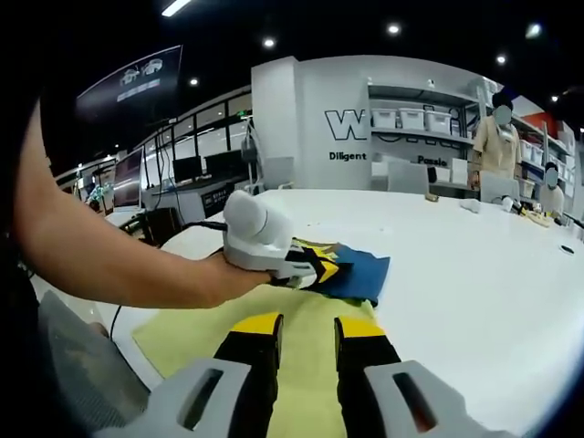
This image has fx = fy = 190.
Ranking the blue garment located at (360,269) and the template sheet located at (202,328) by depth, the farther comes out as the blue garment.
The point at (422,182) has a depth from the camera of 5 feet.
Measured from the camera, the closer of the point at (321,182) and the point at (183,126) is the point at (321,182).
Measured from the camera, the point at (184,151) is 13 feet away.
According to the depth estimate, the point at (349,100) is 7 feet from the camera.
